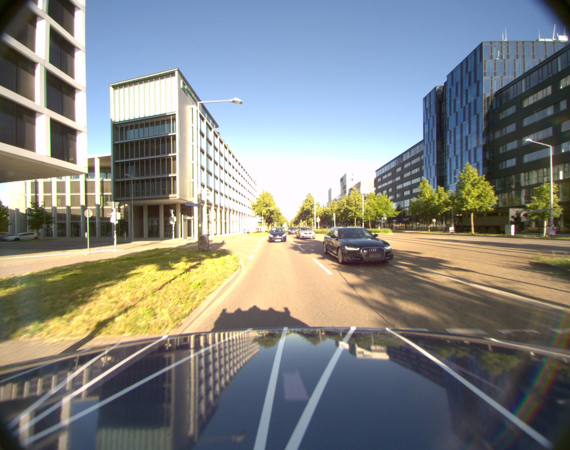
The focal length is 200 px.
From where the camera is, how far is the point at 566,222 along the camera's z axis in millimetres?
37474

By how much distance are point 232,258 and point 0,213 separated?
64225mm

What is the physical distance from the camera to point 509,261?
7.96m

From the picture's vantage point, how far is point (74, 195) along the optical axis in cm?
5079

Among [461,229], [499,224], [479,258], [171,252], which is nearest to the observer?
[479,258]

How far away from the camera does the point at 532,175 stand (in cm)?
3661

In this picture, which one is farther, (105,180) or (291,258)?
(105,180)

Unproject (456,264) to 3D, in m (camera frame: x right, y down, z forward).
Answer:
(6.62, 1.44, 7.76)

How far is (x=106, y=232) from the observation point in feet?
162

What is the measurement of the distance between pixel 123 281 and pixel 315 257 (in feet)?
26.2

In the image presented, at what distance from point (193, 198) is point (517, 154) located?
60.5m

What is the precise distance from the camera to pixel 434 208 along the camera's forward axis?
39.3 metres

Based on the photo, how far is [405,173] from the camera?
73110mm

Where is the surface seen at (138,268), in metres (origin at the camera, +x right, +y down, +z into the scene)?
(-6.31, 1.75, 8.54)

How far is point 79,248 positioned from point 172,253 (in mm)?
15128

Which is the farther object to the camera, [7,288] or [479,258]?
[479,258]

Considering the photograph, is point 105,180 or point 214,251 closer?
point 214,251

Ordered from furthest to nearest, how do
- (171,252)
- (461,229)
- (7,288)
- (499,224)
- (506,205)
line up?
(506,205)
(461,229)
(499,224)
(171,252)
(7,288)

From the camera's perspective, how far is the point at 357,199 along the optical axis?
50.4 metres

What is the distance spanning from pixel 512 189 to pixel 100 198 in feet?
274

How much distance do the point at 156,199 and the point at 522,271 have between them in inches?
1630

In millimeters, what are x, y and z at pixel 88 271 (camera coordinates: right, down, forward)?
(-8290, 1843, 8387)

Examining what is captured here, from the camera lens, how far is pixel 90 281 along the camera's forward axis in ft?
21.3
